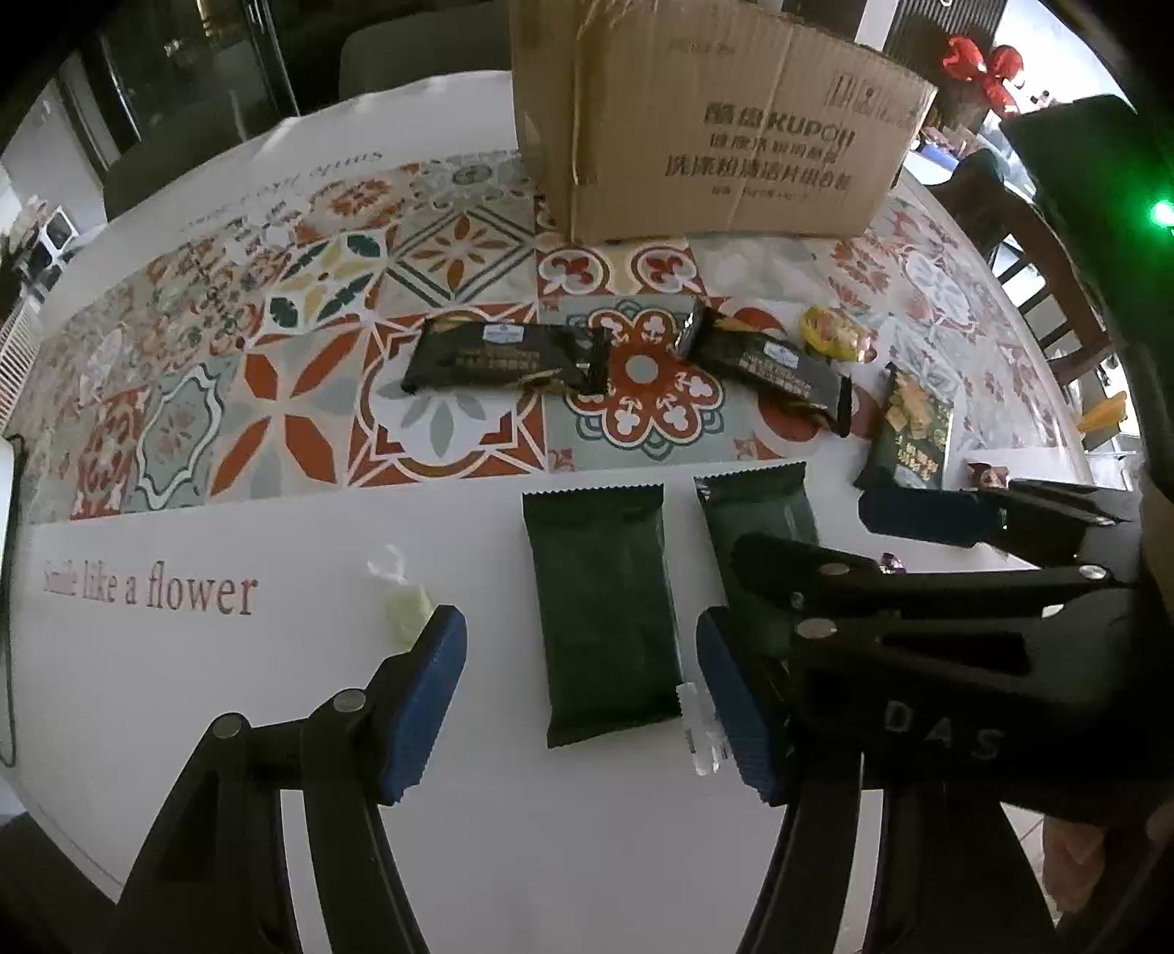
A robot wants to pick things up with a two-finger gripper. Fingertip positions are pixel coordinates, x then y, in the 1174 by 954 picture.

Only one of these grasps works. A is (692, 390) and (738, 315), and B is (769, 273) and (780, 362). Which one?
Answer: A

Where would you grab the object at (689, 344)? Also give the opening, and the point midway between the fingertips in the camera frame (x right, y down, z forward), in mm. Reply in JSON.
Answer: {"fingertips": [[774, 412], [809, 302]], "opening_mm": 90, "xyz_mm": [109, -76, 204]}

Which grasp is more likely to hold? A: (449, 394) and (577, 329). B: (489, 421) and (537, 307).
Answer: B

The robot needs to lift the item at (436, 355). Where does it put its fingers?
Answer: [[499, 409], [514, 317]]

